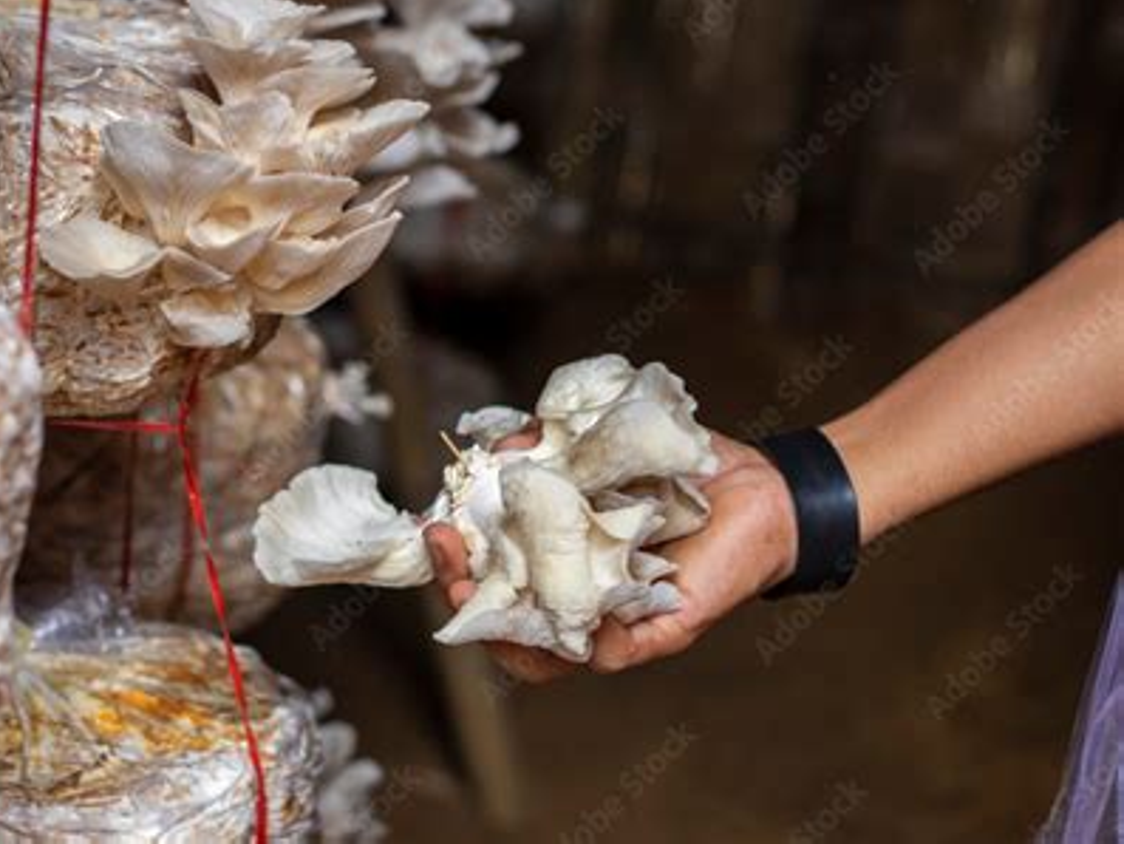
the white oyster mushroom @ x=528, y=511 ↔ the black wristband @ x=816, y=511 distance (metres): 0.148
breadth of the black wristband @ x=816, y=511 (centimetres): 2.4
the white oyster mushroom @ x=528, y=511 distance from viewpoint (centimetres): 97.8
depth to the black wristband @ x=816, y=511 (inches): 42.3
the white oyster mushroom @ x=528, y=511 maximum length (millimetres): 161
